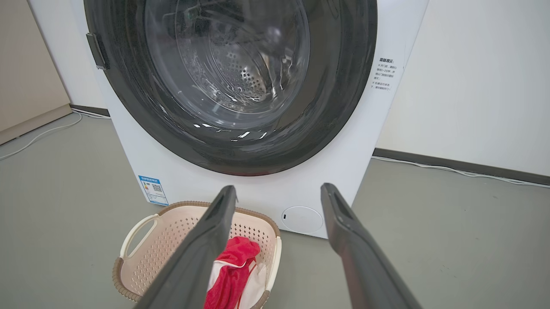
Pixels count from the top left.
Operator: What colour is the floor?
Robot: The floor is grey.
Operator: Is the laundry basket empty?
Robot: No, there is some fabric in the laundry basket.
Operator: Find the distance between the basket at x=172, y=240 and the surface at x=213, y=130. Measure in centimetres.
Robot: 30.7 cm
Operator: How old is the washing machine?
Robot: The photo can't show how old the washing machine is.
